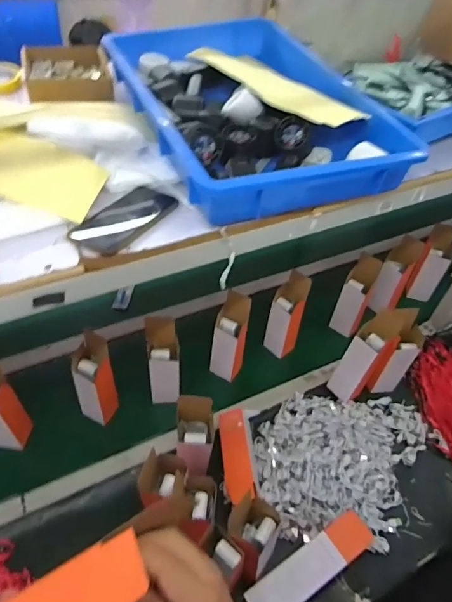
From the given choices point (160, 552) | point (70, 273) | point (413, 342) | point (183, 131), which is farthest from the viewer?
point (413, 342)

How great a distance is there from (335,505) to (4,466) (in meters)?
0.779

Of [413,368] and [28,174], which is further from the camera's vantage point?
[413,368]

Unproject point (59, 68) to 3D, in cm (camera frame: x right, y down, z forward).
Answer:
(-35.3, -49.8, 90.5)

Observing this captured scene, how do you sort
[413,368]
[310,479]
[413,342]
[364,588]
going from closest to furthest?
[364,588] < [310,479] < [413,342] < [413,368]

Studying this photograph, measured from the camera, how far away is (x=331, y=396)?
1049 millimetres

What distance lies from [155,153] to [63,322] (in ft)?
2.127

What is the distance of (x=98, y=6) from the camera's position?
2.142 meters

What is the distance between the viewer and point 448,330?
1253 millimetres

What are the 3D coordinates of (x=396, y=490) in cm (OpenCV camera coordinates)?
(35.2, 38.9, 88.7)

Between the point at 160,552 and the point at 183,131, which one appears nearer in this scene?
the point at 160,552

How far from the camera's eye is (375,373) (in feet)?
3.343

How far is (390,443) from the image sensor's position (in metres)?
0.963

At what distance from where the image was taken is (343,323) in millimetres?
1167

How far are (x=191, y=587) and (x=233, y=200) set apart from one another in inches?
16.86

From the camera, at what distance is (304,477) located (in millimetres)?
870

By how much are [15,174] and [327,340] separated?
88.6cm

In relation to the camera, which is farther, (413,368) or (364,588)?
(413,368)

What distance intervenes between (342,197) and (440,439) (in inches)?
25.69

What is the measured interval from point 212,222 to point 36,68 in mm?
603

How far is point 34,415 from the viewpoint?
42.81 inches

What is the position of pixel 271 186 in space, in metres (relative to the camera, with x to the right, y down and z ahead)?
(0.062, -0.156, 0.574)

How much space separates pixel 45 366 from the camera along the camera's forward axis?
1.080 m
